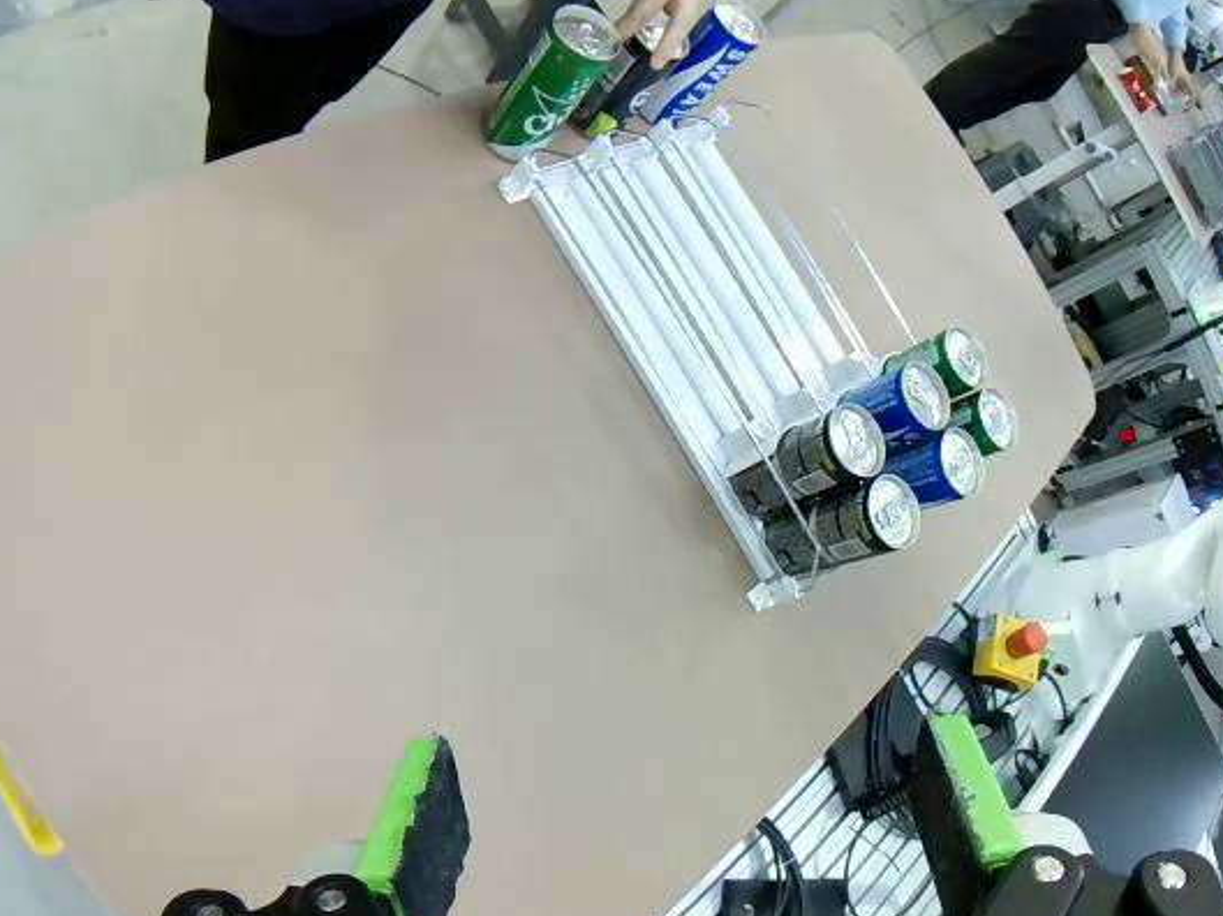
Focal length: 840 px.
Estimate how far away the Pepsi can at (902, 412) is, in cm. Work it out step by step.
Physical span ≈ 5.3 cm
Opposite edges: (883, 373), (916, 440)
Span in pixels = sqrt((916 - 883)^2 + (440 - 373)^2) = 75 px
Distance from the camera = focal length * physical span / span in pixels = 840 * 5.3 / 75 = 59.4 cm
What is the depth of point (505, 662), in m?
0.517
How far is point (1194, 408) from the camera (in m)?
2.328
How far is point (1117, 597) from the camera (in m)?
0.887
